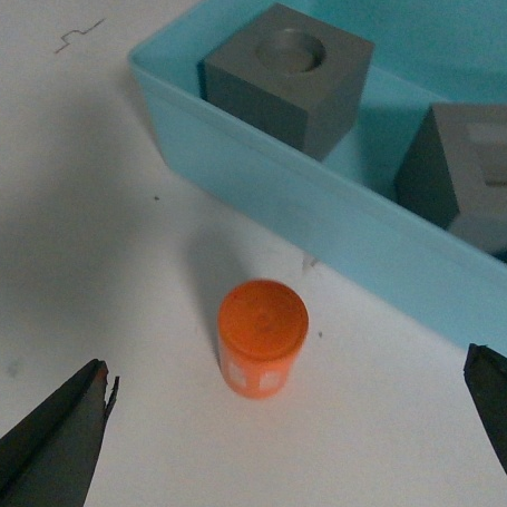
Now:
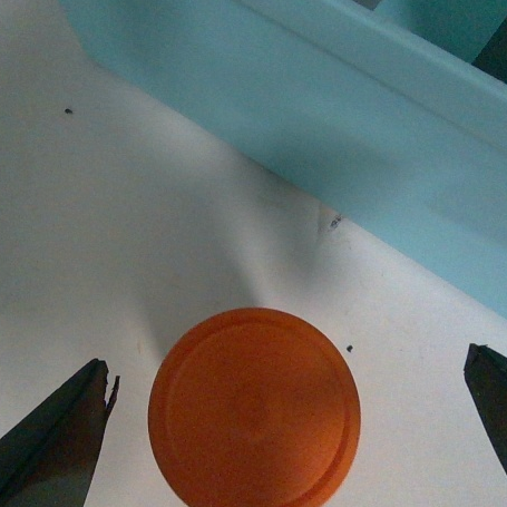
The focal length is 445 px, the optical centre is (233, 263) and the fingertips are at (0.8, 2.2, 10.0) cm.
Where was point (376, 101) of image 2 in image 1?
[323, 196]
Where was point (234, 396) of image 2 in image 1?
[255, 313]
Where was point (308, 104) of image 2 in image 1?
[292, 196]
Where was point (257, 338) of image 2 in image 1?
[266, 292]
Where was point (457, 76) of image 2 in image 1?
[357, 190]
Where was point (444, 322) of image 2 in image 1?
[382, 323]
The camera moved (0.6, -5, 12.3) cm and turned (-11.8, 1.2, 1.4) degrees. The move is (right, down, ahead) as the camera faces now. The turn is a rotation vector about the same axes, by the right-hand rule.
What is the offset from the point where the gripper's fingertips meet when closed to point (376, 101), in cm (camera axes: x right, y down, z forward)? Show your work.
Match in image 1: (323, 196)
Lens distortion: small
Corrected for the turn = (323, 196) rotated by (11.8, -1.2, -1.4) degrees = (315, 96)
Shift in x = 315 - 376 = -61 px
Pixels from centre = 315 - 233 = 82 px
Depth = (focal length · move right - pixels from centre · move ahead) / shift = (445 · 0.6 - 82 · 12.3) / (-61) = (267 - 1008.6) / (-61) = -741.6 / (-61) = 12.2 cm
Right of the camera = (x - centre x) · depth / focal length = (376 - 233) · 12.2 / 445 = 3.9 cm
Down from the camera = (y - centre y) · depth / focal length = (101 - 263) · 12.2 / 445 = -4.4 cm
From the fingertips = (right, down, depth) - fingertips = (3.9, -4.4, 12.2) - (0.8, 2.2, 10.0) = (3.1, -6.6, 2.2) cm
Would closing now pinch that exact spot? no
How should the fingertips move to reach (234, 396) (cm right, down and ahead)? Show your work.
Match in image 1: (255, 313)
Lens distortion: small
Corrected for the turn = (255, 313) rotated by (11.8, -1.2, -1.4) degrees = (246, 221)
Shift in y = 221 - 396 = -175 px
Pixels from centre = 221 - 263 = -42 px
Depth = (focal length · move down - pixels from centre · move ahead) / shift = (445 · (-5) - (-42) · 12.3) / (-175) = (-2225 - (-516.6)) / (-175) = -1708.4 / (-175) = 9.8 cm
Right of the camera = (x - centre x) · depth / focal length = (234 - 233) · 9.8 / 445 = 0.0 cm
Down from the camera = (y - centre y) · depth / focal length = (396 - 263) · 9.8 / 445 = 2.9 cm
From the fingertips = (right, down, depth) - fingertips = (0.0, 2.9, 9.8) - (0.8, 2.2, 10.0) = (-0.8, 0.7, -0.2) cm
Would closing now pinch that exact spot? yes
